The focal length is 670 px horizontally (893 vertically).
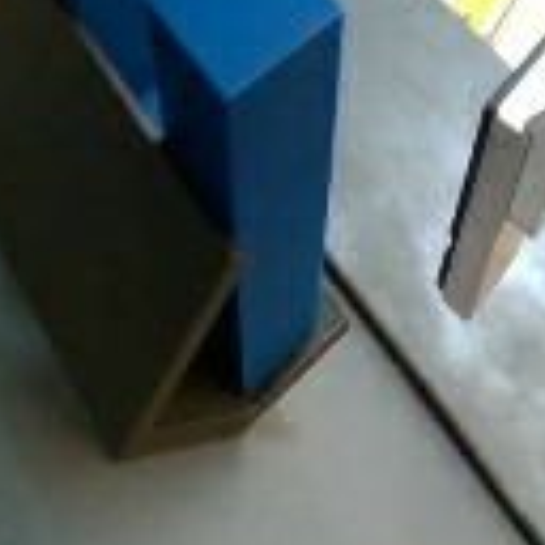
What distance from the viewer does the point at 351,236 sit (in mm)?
397

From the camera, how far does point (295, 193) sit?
158 millimetres

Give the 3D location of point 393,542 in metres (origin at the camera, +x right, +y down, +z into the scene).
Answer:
(0.042, 0.070, 0.230)

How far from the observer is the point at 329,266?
392 mm

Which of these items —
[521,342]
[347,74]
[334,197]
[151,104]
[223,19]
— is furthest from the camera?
[347,74]

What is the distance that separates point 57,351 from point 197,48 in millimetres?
74

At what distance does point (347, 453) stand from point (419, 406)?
0.111 meters

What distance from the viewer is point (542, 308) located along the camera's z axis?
1.256ft

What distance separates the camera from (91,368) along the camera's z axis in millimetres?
162

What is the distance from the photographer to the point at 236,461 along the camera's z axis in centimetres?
19.4

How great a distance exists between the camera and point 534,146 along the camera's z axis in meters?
0.100

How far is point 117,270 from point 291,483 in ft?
0.271

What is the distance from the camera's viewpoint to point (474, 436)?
13.63 inches

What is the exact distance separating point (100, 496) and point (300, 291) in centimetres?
7.2

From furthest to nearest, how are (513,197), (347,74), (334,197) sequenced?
(347,74)
(334,197)
(513,197)

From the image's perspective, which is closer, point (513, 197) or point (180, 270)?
point (513, 197)

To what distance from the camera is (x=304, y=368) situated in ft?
0.699

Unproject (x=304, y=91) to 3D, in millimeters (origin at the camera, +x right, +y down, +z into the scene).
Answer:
(7, -28, 138)

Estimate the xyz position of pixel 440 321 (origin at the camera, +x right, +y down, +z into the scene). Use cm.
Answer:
(9.5, 2.1, 37.5)

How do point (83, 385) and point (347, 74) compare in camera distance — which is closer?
point (83, 385)

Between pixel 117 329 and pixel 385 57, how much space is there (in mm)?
346

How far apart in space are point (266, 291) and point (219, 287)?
32 mm

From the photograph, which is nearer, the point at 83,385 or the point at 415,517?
the point at 83,385
